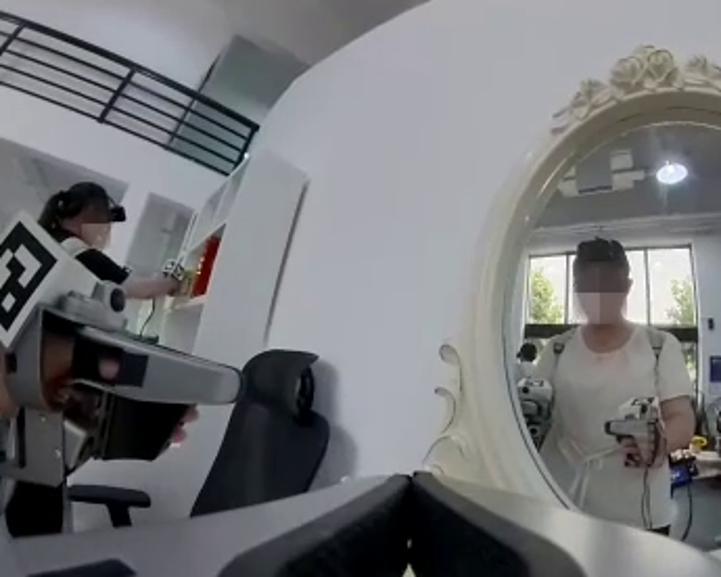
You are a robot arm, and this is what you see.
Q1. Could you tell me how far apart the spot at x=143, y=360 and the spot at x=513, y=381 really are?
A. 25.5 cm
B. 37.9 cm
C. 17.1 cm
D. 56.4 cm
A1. B.

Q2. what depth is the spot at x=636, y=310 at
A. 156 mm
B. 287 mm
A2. B.

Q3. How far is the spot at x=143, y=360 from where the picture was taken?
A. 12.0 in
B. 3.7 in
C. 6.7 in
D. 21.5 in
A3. C.

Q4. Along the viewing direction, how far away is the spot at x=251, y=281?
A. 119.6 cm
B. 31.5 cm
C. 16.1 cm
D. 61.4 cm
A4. A.

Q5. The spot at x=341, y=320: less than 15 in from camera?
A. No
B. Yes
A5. A.

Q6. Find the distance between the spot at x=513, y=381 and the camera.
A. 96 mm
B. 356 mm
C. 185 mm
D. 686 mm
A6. B.

